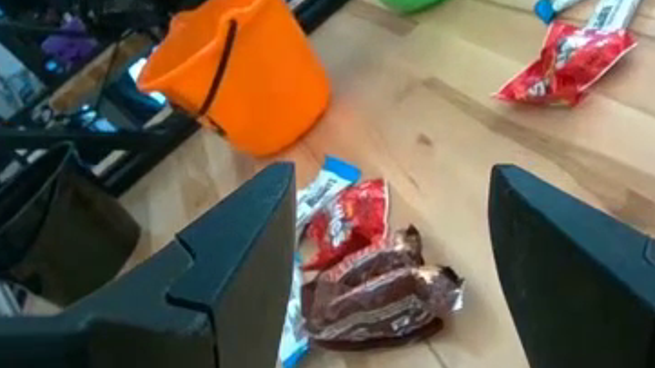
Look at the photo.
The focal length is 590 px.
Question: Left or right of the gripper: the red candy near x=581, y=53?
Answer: right

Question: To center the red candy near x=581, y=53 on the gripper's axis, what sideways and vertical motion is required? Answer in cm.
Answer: right: 13.6 cm; down: 5.1 cm

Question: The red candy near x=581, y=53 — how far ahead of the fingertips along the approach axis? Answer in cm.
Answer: about 26.7 cm

